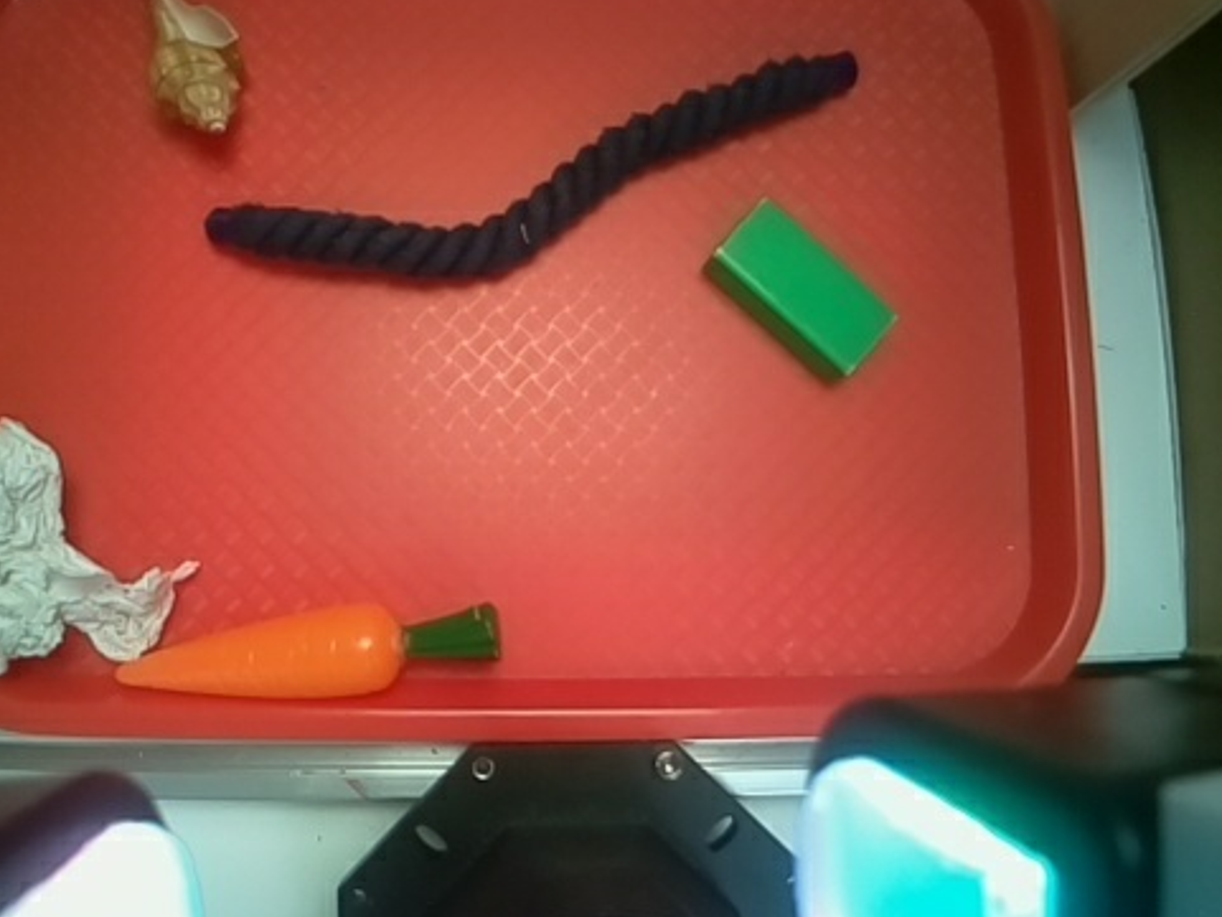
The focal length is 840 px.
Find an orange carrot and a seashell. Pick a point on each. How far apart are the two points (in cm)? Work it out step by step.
Orange carrot: pixel (280, 656), depth ≈ 26.4 cm
Seashell: pixel (199, 57), depth ≈ 25.9 cm
Gap across the image ≈ 19.3 cm
Depth gap = 26.4 - 25.9 = 0.5 cm
Straight-line distance = sqrt(gap across the image^2 + depth gap^2) = sqrt(19.3^2 + 0.5^2) = 19.3 cm
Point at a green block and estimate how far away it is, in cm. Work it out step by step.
Pixel: (804, 288)
Edge pixels: (735, 231), (870, 354)
Size in pixels = sqrt((870 - 735)^2 + (354 - 231)^2) = 183 px
Real size ≈ 6.1 cm
Depth = focal length * real size / size in pixels = 840 * 6.1 / 183 = 28.0 cm
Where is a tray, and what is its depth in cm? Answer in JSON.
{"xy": [501, 466], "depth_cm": 28.4}
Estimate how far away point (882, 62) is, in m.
0.29
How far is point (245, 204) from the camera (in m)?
0.27
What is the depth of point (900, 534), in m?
0.29
